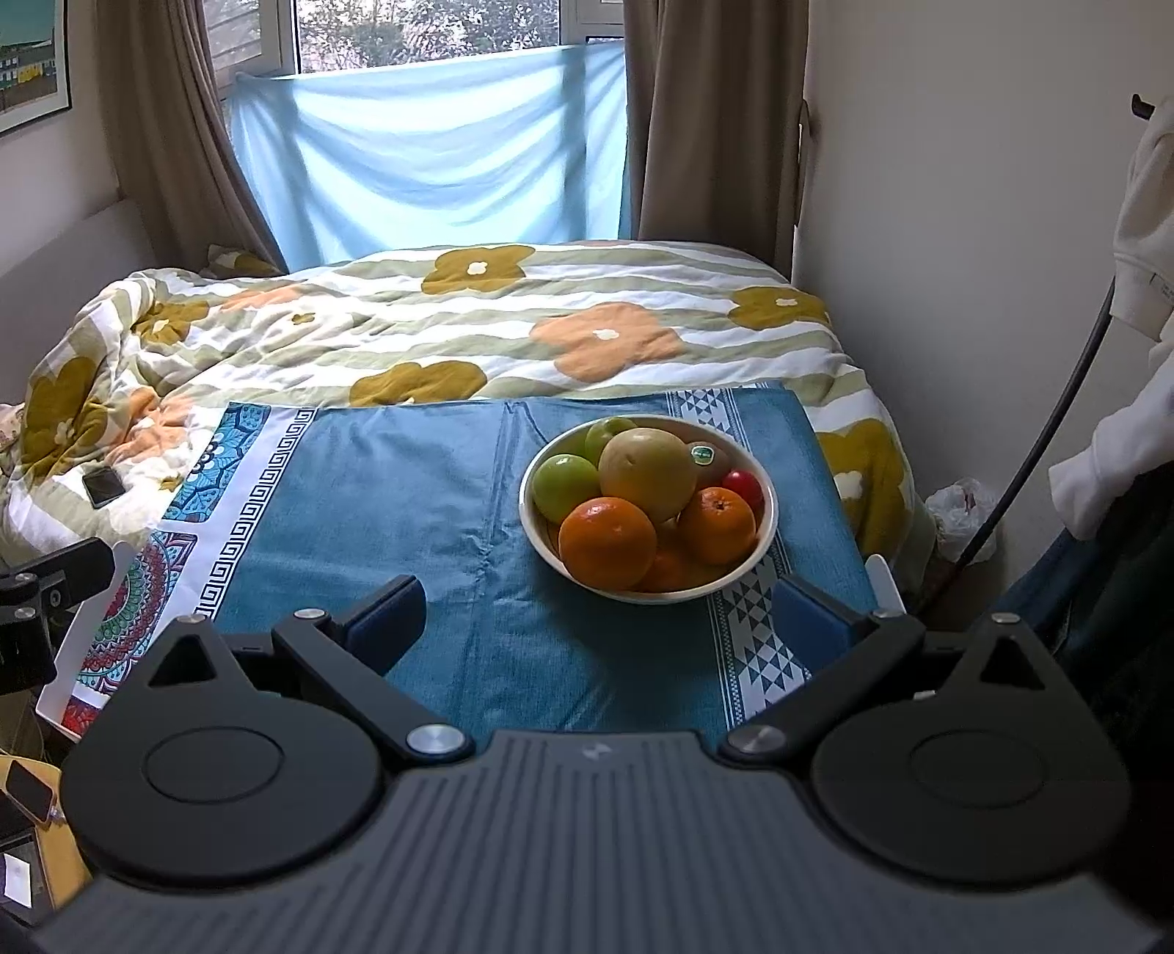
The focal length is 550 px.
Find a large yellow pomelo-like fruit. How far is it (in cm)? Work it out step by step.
Position in the image: (647, 474)
Opposite edges: (605, 446), (693, 494)
Size in pixels = sqrt((693 - 605)^2 + (494 - 446)^2) = 100 px
True size: about 7.2 cm
Depth = focal length * true size / size in pixels = 550 * 7.2 / 100 = 39.6 cm
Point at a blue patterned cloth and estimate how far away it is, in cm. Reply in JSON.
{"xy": [410, 513], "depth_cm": 45.8}
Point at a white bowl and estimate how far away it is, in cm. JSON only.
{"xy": [763, 543], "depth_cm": 38.3}
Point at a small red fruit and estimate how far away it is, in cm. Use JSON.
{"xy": [744, 485], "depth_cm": 42.8}
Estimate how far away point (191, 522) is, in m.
0.434
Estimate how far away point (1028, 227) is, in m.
0.615
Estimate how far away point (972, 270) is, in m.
0.783
